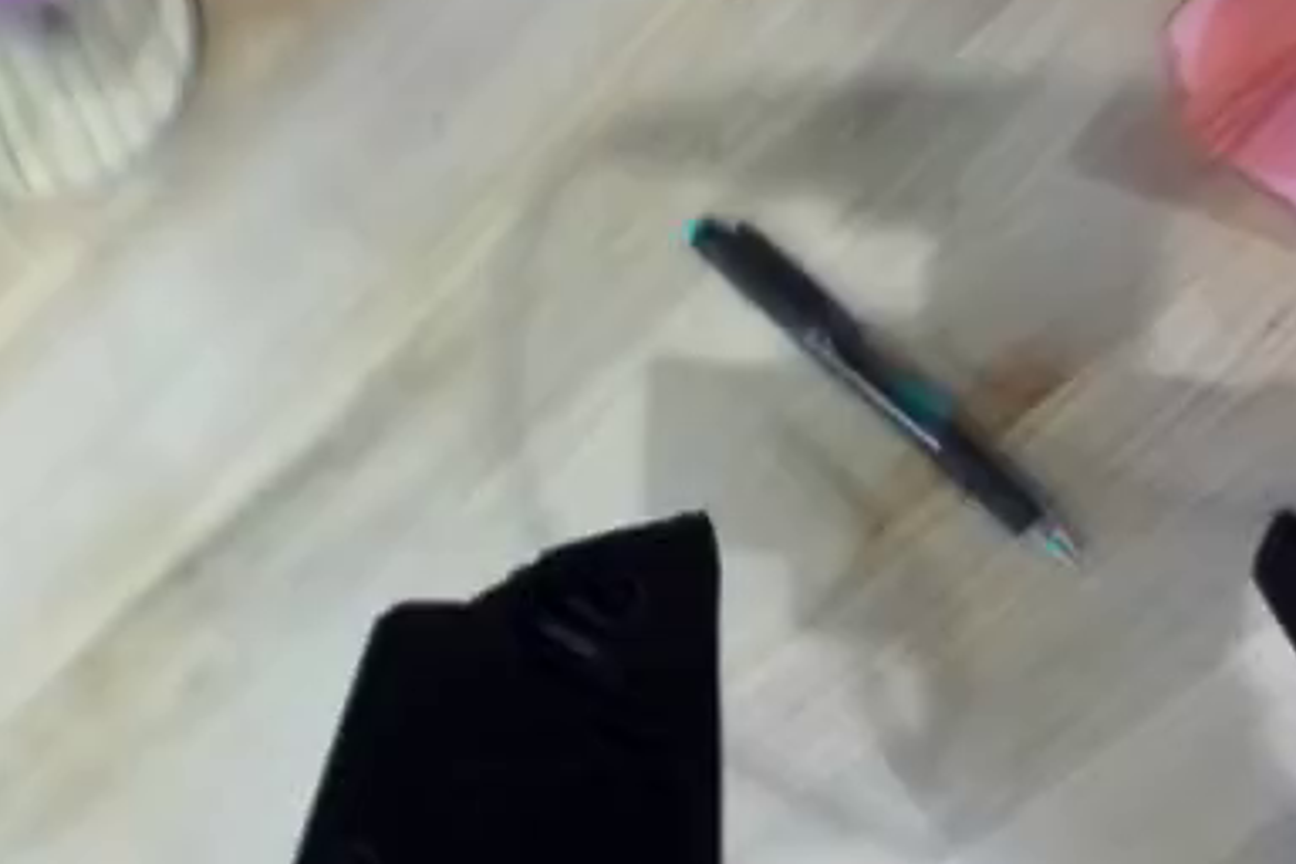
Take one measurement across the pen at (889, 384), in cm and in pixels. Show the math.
Actual size ≈ 14.5 cm
Opposite edges: (702, 219), (1079, 552)
Size in the image = √((1079 − 702)² + (552 − 219)²) = 503 px
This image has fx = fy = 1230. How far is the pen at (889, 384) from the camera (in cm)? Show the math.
Depth = focal length × actual size / size in the image = 1230 × 14.5 / 503 = 35.5 cm
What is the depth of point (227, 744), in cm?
40.6
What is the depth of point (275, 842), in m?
0.409
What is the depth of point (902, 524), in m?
0.364
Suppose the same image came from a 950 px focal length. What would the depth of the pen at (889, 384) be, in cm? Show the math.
Depth = focal length × actual size / size in the image = 950 × 14.5 / 503 = 27.4 cm
